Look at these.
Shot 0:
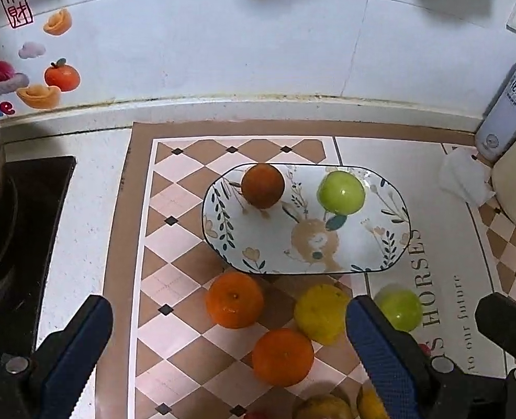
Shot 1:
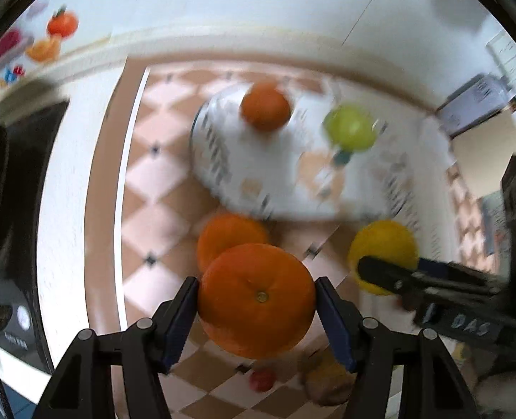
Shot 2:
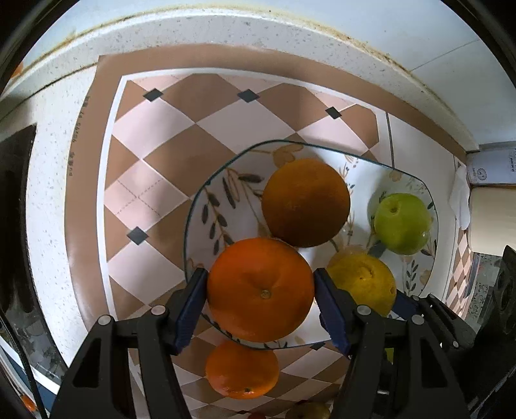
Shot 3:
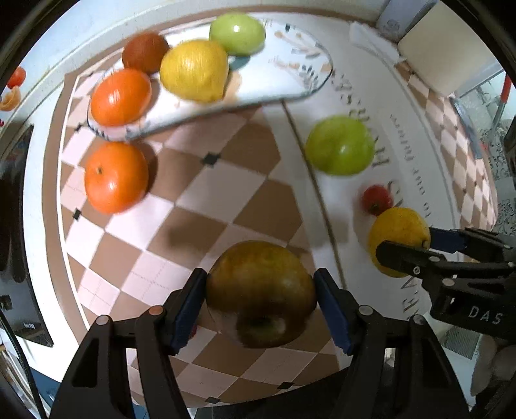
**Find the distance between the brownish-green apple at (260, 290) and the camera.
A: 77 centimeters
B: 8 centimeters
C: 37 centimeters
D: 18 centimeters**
B

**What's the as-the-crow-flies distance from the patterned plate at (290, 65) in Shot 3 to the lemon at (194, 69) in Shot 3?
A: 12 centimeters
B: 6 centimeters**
A

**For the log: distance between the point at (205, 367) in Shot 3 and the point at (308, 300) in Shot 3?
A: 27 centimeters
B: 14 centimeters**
B

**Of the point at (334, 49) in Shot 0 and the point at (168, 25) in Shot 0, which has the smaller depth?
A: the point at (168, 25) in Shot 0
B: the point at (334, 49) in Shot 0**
A

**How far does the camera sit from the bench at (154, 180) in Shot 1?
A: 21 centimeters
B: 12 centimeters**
A

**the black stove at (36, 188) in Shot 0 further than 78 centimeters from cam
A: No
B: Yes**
A

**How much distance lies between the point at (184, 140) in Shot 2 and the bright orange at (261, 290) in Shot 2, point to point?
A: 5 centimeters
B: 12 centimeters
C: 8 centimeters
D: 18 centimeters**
B

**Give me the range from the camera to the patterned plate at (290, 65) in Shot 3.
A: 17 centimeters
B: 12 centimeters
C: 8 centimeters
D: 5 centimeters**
A

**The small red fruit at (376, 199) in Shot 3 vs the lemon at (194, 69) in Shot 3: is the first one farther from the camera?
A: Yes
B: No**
A

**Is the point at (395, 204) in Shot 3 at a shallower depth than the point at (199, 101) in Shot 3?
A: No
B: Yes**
A

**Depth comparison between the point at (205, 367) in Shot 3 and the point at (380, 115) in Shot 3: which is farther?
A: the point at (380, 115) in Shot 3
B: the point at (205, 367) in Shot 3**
A

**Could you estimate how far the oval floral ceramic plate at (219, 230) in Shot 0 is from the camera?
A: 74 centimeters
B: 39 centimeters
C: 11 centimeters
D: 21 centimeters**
B

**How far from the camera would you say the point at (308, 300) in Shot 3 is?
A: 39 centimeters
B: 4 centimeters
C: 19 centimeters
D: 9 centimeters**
D

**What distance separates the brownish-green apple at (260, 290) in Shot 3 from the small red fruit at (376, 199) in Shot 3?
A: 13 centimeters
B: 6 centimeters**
A

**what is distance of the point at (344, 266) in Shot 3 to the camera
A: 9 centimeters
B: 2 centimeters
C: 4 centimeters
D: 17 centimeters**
D

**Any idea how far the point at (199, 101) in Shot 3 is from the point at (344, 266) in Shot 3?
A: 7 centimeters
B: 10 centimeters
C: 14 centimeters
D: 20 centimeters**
D

